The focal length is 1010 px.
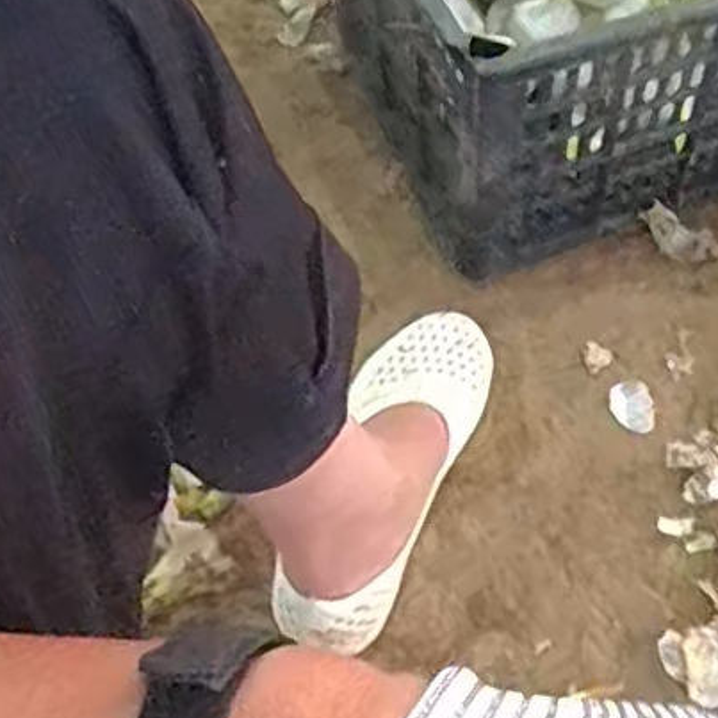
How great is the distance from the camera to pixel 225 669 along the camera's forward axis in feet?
0.80

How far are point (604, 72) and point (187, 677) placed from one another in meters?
0.47

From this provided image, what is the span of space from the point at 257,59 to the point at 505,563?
1.590 feet

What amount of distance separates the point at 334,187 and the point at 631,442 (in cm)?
30.7

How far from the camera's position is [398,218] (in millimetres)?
777

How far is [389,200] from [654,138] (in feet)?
0.70

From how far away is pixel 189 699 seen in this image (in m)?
0.24

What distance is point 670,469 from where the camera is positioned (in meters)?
0.67

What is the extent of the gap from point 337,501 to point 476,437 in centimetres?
18.3

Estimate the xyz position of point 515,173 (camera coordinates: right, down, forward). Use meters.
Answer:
(0.104, -0.122, 0.653)

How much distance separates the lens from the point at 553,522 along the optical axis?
0.66m

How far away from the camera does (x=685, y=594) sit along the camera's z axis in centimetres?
63.1

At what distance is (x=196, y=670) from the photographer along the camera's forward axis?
0.24m

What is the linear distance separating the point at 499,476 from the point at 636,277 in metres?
0.18

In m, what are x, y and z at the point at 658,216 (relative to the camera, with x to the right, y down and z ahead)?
(0.227, -0.108, 0.740)

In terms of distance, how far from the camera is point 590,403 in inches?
27.18

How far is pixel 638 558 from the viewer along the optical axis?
25.25 inches

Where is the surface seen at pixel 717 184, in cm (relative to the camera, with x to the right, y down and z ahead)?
(27.5, -13.4, 74.3)
